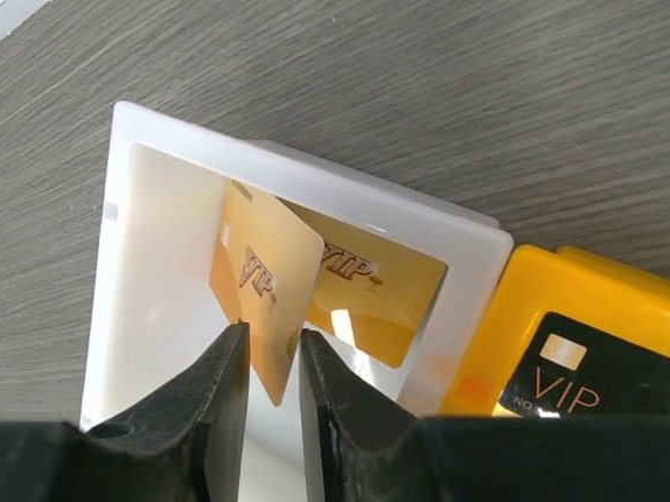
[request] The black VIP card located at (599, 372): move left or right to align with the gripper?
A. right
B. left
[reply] B
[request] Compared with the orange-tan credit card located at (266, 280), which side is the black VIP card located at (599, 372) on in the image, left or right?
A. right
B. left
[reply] A
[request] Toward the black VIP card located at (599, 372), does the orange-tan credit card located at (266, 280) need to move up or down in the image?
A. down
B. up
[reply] A
